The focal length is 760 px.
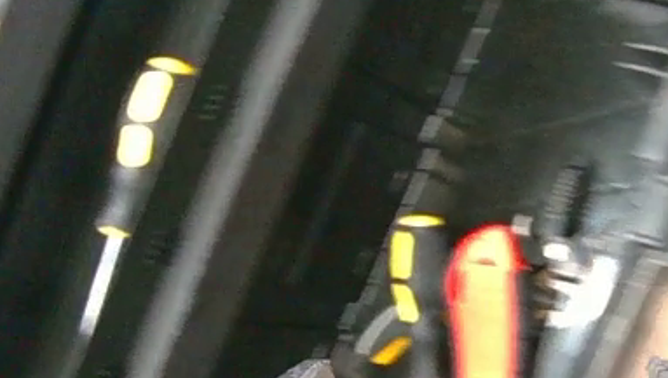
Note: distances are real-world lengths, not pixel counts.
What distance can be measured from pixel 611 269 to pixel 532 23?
8.05 inches

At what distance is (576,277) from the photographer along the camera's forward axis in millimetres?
332

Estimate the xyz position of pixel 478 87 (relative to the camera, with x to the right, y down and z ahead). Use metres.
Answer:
(0.081, -0.057, 0.421)

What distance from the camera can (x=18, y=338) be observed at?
17.08 inches

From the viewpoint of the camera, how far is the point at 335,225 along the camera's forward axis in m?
0.412

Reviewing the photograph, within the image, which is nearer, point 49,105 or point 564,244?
point 564,244

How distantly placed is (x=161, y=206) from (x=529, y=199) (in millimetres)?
175

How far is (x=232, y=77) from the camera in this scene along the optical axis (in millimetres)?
348

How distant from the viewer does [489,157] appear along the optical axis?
40.4 centimetres

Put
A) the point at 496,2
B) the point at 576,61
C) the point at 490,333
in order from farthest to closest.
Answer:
the point at 496,2 > the point at 576,61 > the point at 490,333

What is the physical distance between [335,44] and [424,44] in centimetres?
11.2

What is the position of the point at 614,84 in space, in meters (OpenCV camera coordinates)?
(0.139, -0.053, 0.362)

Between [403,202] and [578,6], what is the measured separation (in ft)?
0.474

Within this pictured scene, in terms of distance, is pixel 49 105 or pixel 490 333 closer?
pixel 490 333

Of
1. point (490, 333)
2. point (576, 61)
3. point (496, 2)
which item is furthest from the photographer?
point (496, 2)

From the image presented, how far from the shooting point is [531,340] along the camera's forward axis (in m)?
0.338

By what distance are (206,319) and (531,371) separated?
0.473 ft

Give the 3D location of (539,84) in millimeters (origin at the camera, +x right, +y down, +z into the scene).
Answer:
(109, -56, 392)

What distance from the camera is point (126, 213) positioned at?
1.214ft

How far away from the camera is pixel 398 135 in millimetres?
420

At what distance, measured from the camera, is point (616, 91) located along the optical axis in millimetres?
360

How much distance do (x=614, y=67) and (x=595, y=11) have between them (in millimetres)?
35

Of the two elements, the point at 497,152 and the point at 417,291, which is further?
the point at 497,152
